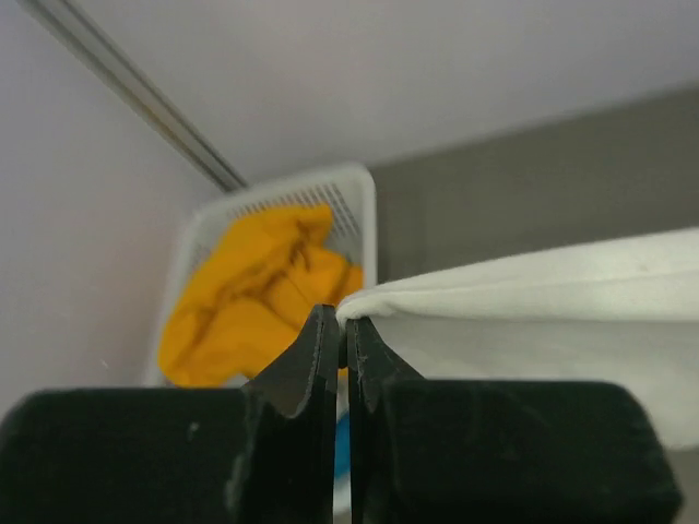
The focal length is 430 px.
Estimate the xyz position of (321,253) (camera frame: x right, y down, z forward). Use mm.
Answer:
(-32, -12, 471)

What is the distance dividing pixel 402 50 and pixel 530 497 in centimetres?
50.2

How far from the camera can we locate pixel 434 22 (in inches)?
17.10

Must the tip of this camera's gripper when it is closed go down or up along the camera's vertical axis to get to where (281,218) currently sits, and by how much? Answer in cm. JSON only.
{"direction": "up", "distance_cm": 6.9}

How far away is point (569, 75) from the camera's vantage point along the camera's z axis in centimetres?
48.6

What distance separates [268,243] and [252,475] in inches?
16.96

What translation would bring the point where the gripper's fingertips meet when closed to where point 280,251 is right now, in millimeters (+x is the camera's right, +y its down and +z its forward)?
(-72, -32, 308)

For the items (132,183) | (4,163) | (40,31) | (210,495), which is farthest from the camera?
(132,183)

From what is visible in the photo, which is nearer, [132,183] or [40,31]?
[40,31]

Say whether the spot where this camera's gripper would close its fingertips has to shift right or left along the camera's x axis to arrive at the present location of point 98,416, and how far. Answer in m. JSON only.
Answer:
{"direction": "left", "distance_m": 0.016}

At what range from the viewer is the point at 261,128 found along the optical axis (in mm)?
569

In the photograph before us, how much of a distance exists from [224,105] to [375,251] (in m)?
0.282

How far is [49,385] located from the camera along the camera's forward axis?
0.377 metres

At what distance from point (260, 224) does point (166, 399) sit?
0.457 m

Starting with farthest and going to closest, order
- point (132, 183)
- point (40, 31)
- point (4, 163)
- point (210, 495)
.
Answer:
point (132, 183), point (40, 31), point (4, 163), point (210, 495)

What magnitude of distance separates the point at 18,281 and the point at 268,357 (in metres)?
0.222

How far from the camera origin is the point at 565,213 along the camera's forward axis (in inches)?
18.79

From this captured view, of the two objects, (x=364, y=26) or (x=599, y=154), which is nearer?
(x=364, y=26)

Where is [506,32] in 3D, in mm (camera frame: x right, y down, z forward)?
(162, -242, 442)

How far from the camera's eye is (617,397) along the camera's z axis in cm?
3.5

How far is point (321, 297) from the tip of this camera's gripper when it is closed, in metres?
0.287

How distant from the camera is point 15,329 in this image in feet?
1.166

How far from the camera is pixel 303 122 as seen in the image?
1.831 feet

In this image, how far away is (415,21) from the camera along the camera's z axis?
17.12 inches

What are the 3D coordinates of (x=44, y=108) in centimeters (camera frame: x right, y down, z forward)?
(-29.0, -14.8, 40.1)

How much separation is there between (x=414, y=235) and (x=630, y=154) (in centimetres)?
25.9
